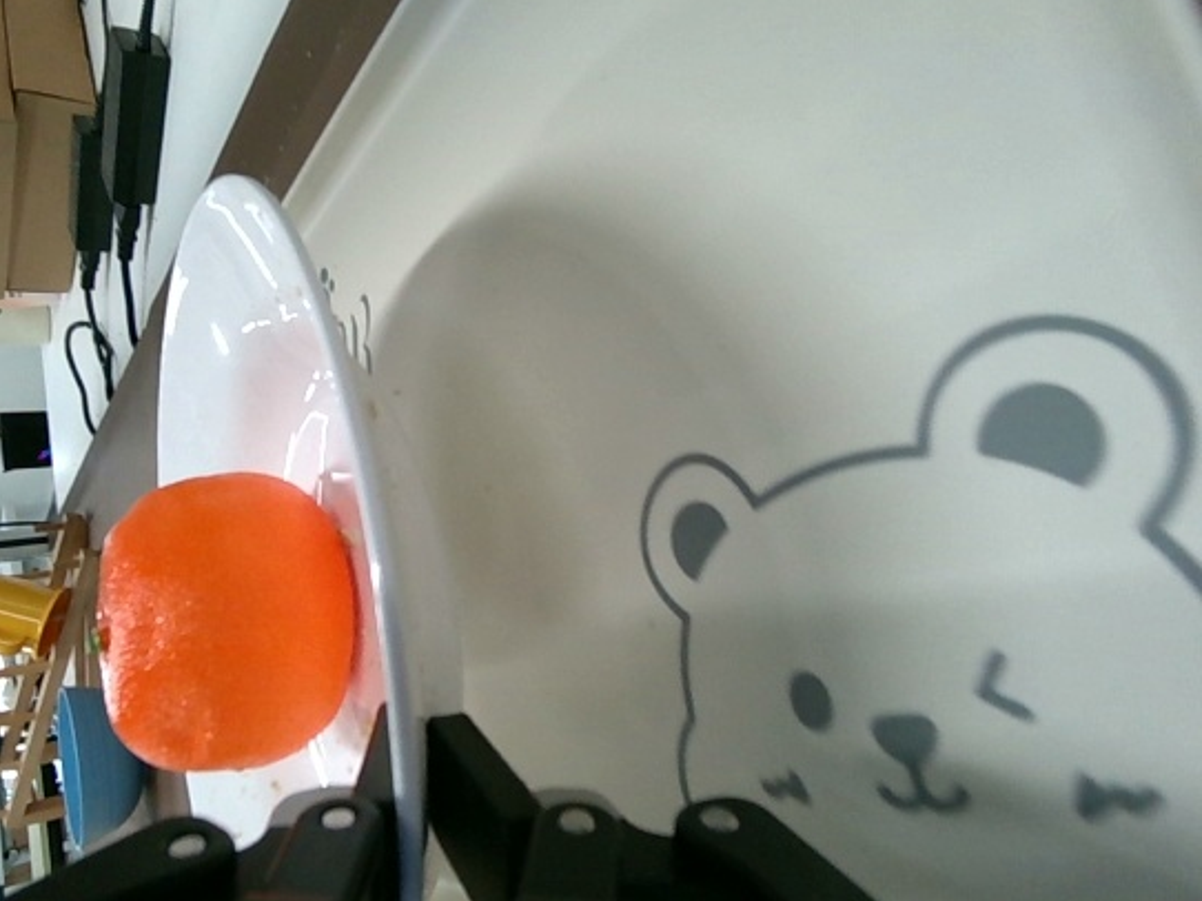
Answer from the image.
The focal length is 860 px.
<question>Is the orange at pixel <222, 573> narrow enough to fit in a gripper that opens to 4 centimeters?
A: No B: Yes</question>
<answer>A: No</answer>
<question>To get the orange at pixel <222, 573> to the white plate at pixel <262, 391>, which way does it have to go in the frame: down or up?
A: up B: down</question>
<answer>A: up</answer>
